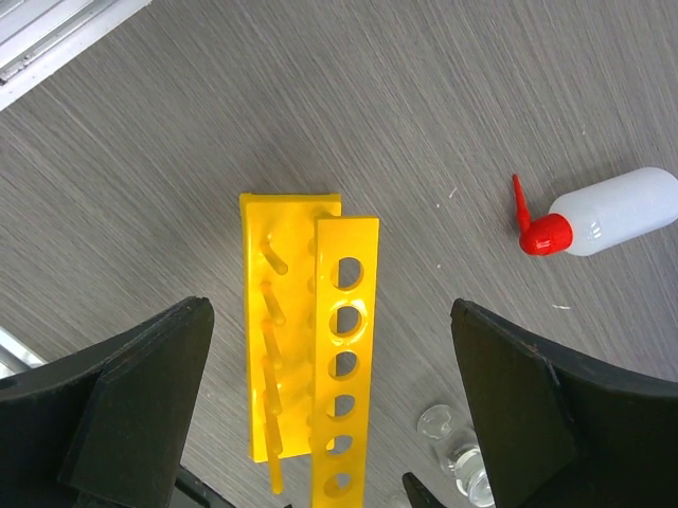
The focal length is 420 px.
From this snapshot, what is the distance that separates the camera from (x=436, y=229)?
14.53 inches

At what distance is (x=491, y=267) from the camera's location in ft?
1.300

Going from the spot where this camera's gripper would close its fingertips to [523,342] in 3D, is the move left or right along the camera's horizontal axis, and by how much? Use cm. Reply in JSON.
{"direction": "right", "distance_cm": 4.8}

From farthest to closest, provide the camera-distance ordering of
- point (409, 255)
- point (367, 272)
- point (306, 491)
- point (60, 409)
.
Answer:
point (306, 491) → point (409, 255) → point (367, 272) → point (60, 409)

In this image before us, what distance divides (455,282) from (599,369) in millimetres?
309

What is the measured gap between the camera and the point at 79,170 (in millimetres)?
281

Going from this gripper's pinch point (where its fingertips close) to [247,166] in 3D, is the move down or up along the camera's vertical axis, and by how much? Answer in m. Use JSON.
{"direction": "up", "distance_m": 0.085}

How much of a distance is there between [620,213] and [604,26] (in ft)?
0.549

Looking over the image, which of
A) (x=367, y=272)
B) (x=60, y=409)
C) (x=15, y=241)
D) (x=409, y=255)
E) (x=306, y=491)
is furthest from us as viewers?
(x=306, y=491)

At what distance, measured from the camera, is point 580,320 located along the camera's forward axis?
446mm

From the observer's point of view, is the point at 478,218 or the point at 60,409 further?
the point at 478,218

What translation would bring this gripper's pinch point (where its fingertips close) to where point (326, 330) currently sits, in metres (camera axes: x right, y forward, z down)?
(-0.005, 0.113, 0.029)

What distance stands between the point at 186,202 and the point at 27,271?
11.9cm

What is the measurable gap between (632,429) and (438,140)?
316 mm

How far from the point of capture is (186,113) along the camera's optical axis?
11.47 inches

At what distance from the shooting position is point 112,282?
30.5cm

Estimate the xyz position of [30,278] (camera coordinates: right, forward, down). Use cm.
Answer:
(-21.8, 28.9, 1.6)

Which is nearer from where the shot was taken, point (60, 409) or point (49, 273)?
point (60, 409)

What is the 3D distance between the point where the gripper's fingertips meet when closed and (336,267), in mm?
109

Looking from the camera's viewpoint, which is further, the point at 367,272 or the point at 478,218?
the point at 478,218

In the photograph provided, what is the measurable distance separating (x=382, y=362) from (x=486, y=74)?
26.8 centimetres

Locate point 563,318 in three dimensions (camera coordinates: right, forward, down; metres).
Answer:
(0.237, 0.438, 0.066)

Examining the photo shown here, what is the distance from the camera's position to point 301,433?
0.367 metres

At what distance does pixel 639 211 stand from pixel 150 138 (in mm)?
403

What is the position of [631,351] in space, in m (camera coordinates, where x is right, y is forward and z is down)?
(0.342, 0.482, 0.112)

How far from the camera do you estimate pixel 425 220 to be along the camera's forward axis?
36.4 centimetres

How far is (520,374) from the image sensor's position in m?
0.096
